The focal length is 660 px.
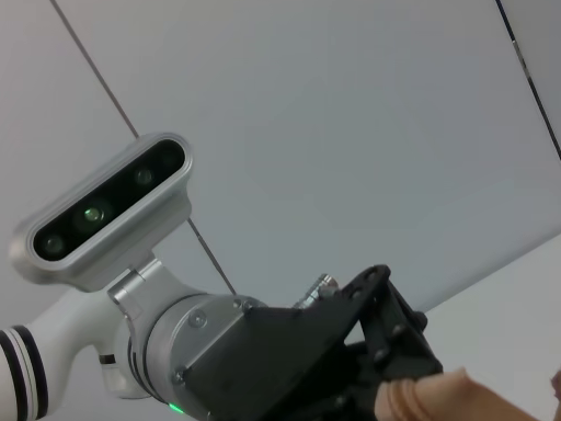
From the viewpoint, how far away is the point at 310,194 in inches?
28.43

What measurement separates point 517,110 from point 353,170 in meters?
0.197

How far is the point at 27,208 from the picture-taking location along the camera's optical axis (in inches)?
26.68

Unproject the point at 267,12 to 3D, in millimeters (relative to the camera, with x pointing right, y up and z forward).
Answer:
(-12, 199, 673)

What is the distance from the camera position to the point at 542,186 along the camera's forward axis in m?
0.754

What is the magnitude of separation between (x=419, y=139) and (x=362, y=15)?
0.146m

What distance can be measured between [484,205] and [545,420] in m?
0.291

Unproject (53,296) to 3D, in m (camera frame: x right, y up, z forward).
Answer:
(-0.235, -0.089, 0.703)

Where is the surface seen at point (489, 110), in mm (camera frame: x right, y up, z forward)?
(232, 111, 730)

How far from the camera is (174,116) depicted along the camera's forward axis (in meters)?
0.681

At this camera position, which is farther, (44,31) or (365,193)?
(365,193)

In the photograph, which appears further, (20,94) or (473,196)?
(473,196)

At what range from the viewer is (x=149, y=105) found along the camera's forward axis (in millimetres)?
674

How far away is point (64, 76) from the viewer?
2.153ft

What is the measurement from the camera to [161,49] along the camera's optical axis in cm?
66.5

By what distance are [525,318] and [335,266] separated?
0.684 ft

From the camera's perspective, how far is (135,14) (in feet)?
2.147

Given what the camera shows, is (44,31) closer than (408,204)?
Yes

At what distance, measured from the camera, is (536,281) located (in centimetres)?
69.8

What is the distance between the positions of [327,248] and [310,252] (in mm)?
19

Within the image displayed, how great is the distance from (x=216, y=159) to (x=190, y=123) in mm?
46
